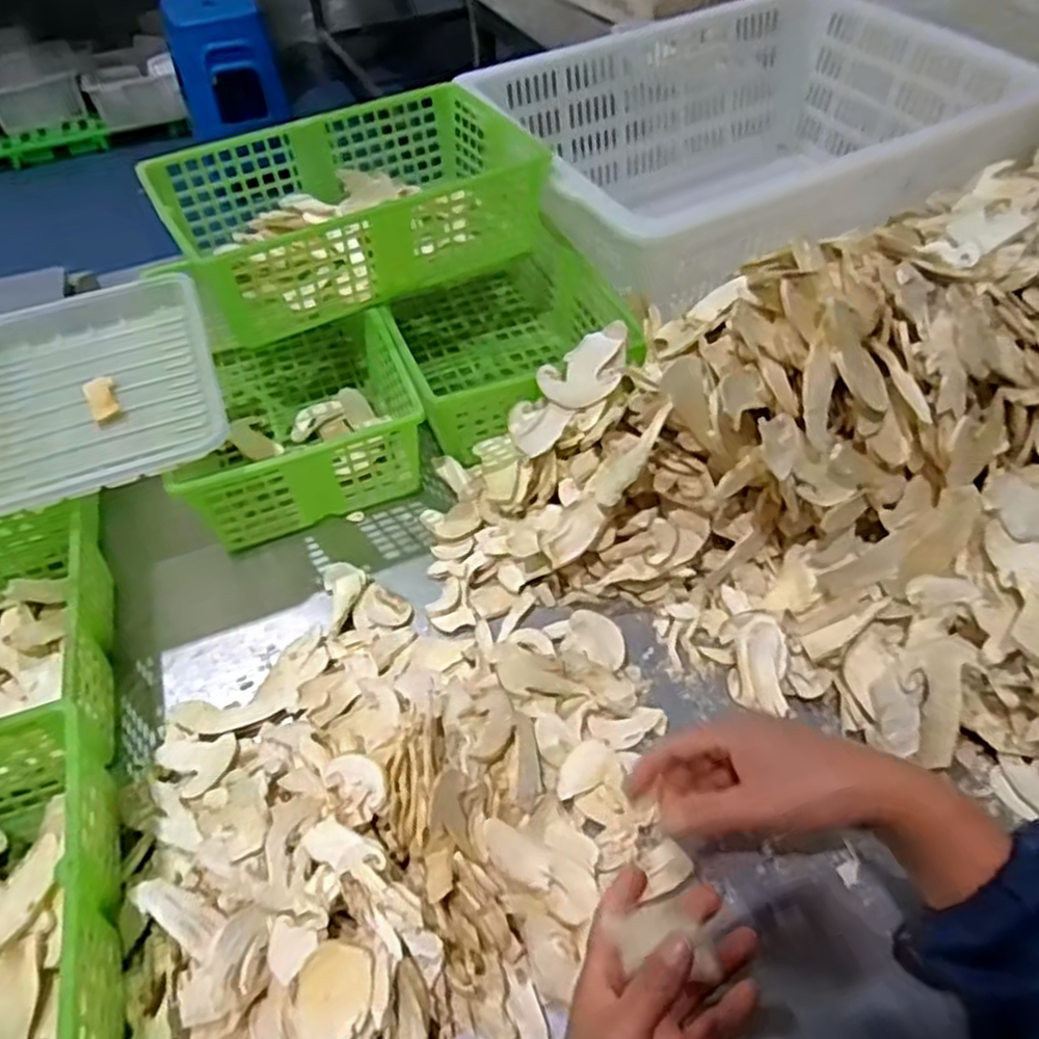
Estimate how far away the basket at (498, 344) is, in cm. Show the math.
Opposite edges: (433, 434), (625, 305)
Real span ≈ 24.0 cm
Span in pixels = √((625 - 433)² + (434 - 305)²) = 231 px
Focal length ≈ 780 px
Distance = focal length × real span / span in pixels = 780 × 24.0 / 231 = 81.0 cm
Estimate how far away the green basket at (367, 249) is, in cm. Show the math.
Opposite edges: (183, 265), (545, 147)
Real span ≈ 37.8 cm
Span in pixels = √((545 - 183)² + (265 - 147)²) = 381 px
Distance = focal length × real span / span in pixels = 780 × 37.8 / 381 = 77.4 cm
